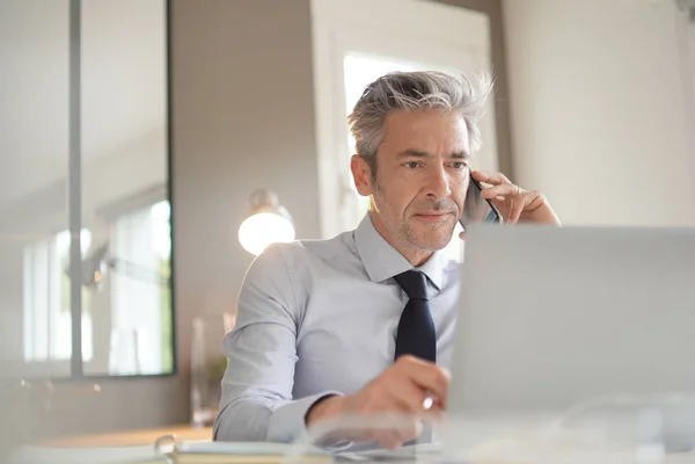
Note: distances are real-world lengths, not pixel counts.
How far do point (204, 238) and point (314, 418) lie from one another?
156cm

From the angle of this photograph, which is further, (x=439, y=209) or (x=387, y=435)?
(x=439, y=209)

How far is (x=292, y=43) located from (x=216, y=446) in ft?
7.22

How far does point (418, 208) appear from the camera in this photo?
166 centimetres

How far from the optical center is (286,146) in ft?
9.29

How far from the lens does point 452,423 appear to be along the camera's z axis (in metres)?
0.81

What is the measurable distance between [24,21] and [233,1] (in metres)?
0.71

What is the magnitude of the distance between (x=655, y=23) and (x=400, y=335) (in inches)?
80.7

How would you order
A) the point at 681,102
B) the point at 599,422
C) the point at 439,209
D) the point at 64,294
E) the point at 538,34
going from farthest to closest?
the point at 538,34 > the point at 681,102 > the point at 64,294 > the point at 439,209 > the point at 599,422

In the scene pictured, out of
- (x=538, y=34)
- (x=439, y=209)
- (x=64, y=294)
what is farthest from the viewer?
(x=538, y=34)

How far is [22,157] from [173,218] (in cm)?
45

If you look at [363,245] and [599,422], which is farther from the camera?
[363,245]

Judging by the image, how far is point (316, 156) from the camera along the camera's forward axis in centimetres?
290

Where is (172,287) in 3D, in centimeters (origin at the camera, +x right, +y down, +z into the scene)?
(-51, 16, 247)

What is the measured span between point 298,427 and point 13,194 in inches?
56.5

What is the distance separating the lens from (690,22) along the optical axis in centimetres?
297

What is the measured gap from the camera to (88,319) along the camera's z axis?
2293 millimetres

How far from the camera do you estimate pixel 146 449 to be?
1031 millimetres

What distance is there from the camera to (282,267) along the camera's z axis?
1.60 m

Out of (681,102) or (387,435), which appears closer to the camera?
(387,435)

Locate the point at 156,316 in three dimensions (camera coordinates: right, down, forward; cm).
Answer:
(-54, 24, 243)

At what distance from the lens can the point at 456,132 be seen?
5.52ft

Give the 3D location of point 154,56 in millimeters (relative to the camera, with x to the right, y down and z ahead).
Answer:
(-573, -521, 2535)
